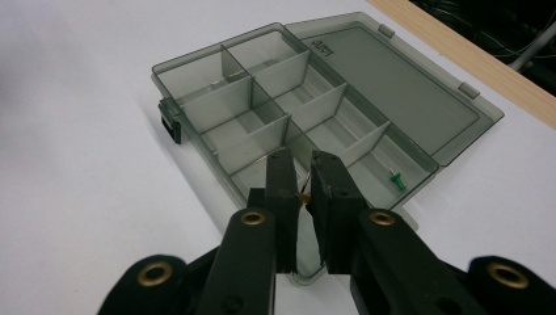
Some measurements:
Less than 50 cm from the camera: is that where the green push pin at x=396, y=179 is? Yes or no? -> yes
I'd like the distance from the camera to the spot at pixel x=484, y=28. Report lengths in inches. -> 64.2
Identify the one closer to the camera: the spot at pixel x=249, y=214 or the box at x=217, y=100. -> spot at pixel x=249, y=214
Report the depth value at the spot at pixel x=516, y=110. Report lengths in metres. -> 0.298
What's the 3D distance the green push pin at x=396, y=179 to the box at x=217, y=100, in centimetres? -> 16.0
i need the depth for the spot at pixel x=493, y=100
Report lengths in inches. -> 11.9
